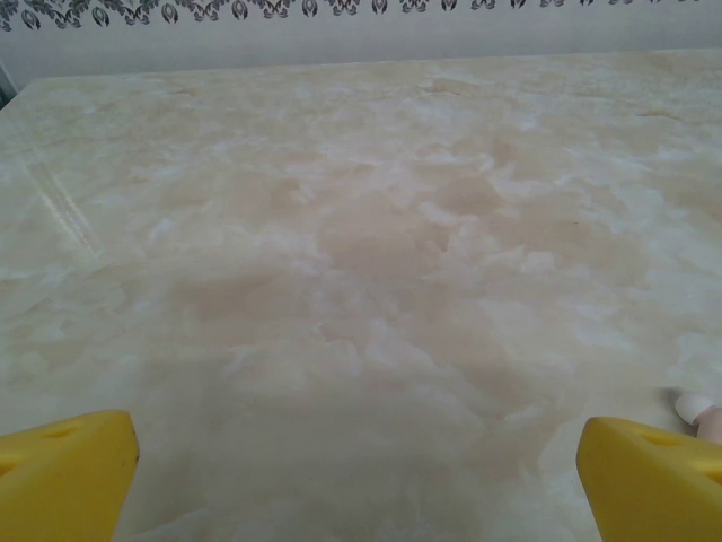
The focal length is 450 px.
Q1. closer one? the spot at (425, 402) / the spot at (41, 137)
[a] the spot at (425, 402) [b] the spot at (41, 137)
A1. a

Q2. closer one? the spot at (151, 437) / the spot at (220, 85)
[a] the spot at (151, 437) [b] the spot at (220, 85)
A2. a

Q3. closer one? the spot at (665, 373) / the spot at (98, 172)
[a] the spot at (665, 373) [b] the spot at (98, 172)
A3. a

Q4. Please determine how far apart the spot at (41, 137) and the spot at (665, 373) are.
[a] 41.7 centimetres [b] 20.9 centimetres [c] 5.2 centimetres [d] 10.5 centimetres
A4. a

Q5. What's the range from the camera to the spot at (668, 54)?
[a] 38.9 centimetres [b] 64.6 centimetres
A5. a

Q6. Let me check the distance from the spot at (151, 437) to the spot at (98, 172).
[a] 37.8 centimetres [b] 20.3 centimetres
A6. b

Q7. Could you tell me how far apart the spot at (668, 54) and the spot at (220, 85) really are?
[a] 27.3 centimetres [b] 39.4 centimetres
A7. b

